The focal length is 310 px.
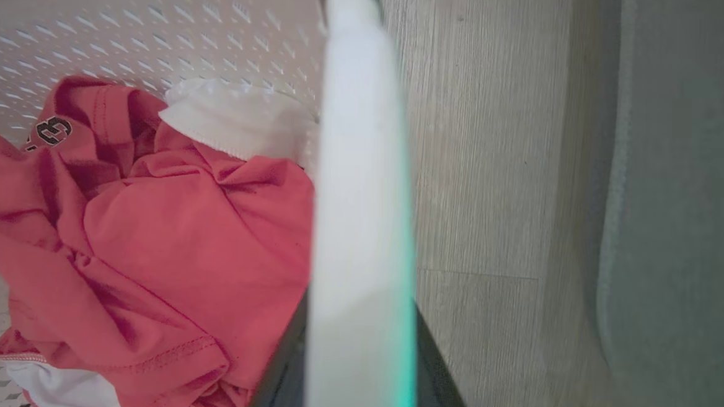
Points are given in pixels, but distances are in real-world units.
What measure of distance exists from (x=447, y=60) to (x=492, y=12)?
7.1cm

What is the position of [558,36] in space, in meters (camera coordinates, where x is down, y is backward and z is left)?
(-0.180, -0.325, -0.211)

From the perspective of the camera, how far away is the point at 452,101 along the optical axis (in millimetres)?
340

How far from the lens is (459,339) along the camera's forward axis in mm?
329

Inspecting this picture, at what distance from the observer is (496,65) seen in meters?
0.335

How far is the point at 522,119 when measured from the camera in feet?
1.084

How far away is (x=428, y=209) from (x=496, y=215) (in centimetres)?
7.2

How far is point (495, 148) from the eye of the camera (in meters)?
0.333

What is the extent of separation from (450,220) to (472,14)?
0.757ft

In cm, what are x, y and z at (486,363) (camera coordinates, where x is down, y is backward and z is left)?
(16.8, -32.5, -13.1)

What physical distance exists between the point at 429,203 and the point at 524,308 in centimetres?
14.8

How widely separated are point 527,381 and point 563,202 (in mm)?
191

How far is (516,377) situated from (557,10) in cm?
39.3

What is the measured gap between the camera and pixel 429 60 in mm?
343

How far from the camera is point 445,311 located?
0.332 meters

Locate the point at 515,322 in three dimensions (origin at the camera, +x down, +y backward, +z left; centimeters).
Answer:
(12.5, -32.5, -16.1)

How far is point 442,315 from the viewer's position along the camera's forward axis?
33.2 cm

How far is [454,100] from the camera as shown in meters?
0.340
